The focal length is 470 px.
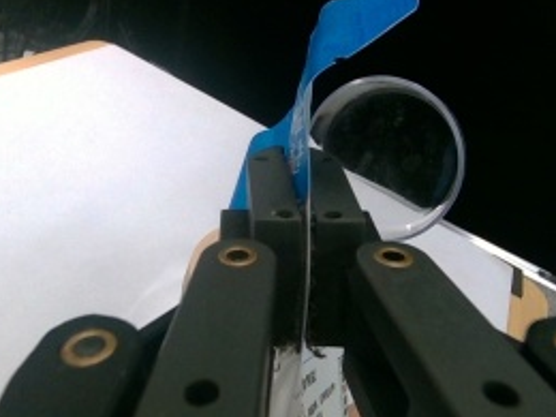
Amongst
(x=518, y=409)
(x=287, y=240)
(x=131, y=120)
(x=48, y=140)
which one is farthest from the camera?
(x=131, y=120)

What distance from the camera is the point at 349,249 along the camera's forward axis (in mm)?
88

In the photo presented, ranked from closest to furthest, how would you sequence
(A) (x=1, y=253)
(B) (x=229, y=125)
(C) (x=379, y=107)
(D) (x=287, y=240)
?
(D) (x=287, y=240), (C) (x=379, y=107), (A) (x=1, y=253), (B) (x=229, y=125)

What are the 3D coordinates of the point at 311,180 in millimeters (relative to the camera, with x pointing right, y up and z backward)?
(7, 6, -101)

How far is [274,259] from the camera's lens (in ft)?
0.251

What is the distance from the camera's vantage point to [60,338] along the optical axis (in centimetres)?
6.1

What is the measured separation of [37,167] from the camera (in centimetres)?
35.5

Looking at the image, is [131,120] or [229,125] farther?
[229,125]

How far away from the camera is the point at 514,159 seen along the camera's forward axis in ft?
3.706

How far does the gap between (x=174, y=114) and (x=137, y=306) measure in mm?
240

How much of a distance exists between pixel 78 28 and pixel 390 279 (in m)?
1.779

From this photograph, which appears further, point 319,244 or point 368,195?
point 368,195

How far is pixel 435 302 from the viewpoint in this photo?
6.7 centimetres

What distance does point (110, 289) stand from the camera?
296mm

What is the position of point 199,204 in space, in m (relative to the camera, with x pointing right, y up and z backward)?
(-0.065, 0.004, -0.383)

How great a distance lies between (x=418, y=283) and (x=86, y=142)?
1.255 feet

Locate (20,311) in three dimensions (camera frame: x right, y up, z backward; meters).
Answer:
(-0.151, -0.060, -0.266)

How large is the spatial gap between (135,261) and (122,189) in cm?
7.6

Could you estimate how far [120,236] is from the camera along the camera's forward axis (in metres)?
0.331

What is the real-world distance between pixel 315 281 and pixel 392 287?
0.021m

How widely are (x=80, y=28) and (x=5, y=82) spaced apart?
4.289 ft

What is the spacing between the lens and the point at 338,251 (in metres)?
0.088

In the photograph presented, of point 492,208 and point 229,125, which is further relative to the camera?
point 492,208
